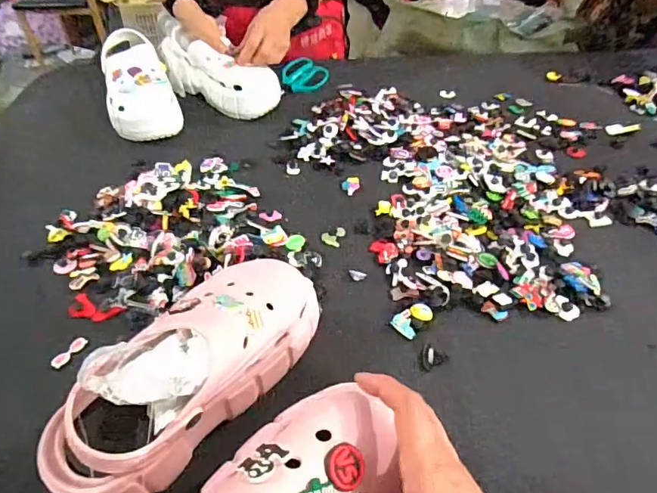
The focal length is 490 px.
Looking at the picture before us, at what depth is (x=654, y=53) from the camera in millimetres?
1006

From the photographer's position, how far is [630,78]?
2.951ft

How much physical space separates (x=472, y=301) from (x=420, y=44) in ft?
2.806

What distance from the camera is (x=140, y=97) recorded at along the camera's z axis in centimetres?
76.2

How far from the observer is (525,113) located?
828 mm

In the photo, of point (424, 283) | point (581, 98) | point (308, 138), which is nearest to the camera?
point (424, 283)

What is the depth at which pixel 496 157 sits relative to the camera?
0.729 meters

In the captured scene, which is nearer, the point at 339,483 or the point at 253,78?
the point at 339,483

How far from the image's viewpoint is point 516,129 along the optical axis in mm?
788

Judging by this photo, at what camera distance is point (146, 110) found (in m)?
0.774

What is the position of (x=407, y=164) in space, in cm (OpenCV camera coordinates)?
(11.6, -12.1, 71.9)

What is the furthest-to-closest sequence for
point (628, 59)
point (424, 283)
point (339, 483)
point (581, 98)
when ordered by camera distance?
point (628, 59)
point (581, 98)
point (424, 283)
point (339, 483)

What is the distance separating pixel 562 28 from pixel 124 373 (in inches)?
44.88

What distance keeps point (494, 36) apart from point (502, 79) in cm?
16.8

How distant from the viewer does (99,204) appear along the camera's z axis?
65.6cm

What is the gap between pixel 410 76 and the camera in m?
0.938

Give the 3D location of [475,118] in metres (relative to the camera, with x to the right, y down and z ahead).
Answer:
(0.245, -0.214, 0.813)

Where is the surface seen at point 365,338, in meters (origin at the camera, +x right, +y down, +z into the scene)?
(0.038, 0.094, 0.499)

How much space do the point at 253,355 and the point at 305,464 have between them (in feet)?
0.404

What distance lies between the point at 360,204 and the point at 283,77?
14.57 inches

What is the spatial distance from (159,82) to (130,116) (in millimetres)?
74

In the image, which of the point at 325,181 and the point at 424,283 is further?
the point at 325,181

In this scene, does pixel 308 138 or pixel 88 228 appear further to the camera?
pixel 308 138
